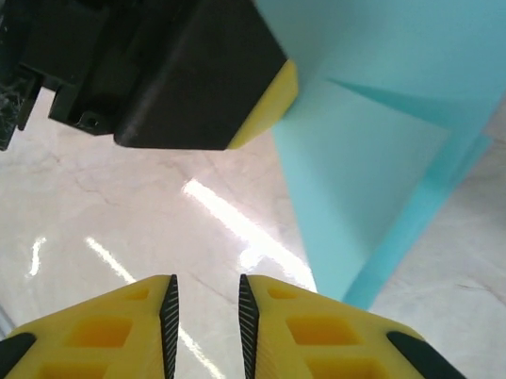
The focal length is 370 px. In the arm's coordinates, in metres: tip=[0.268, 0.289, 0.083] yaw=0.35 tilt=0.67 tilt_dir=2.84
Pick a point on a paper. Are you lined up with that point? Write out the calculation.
Paper: at (377, 68)
Spot straight below the gripper: (302, 226)
Error right in the image ≈ 0.028 m
Error up in the image ≈ 0.062 m
Image right, in the arm's axes = (cos(yaw), sin(yaw)) = (cos(0.35), sin(0.35)) = (0.939, 0.343)
Image up, in the arm's axes = (-sin(yaw), cos(yaw)) = (-0.343, 0.939)
Move = error right × image right + error up × image up = 0.028 × (0.939, 0.343) + 0.062 × (-0.343, 0.939) = (0.005, 0.068) m
New position = tip + move = (0.268, 0.289) + (0.005, 0.068) = (0.273, 0.357) m
Distance to move = √(0.005² + 0.068²) = 0.068 m
Lined up (within 0.02 m)? 0.068 ≥ 0.02, so no
